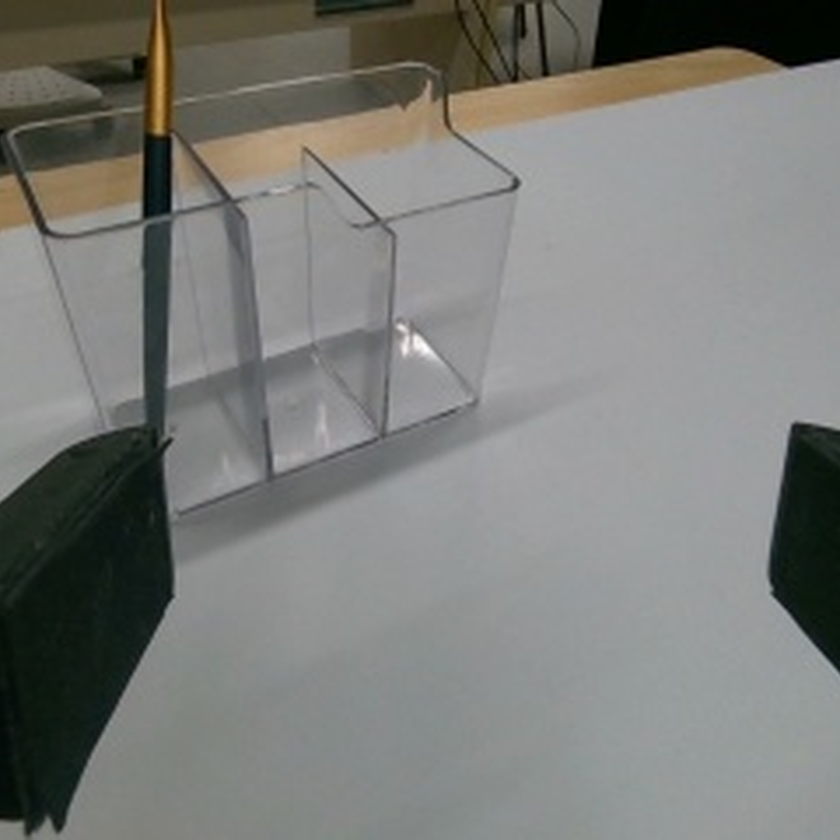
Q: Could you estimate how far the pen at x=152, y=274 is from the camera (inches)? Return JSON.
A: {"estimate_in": 6.9}
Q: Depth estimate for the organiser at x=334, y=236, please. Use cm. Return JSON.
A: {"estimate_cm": 19.3}
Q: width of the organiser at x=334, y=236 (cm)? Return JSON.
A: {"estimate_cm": 12.7}
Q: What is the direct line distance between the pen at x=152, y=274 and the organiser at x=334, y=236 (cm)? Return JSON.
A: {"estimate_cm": 4.6}
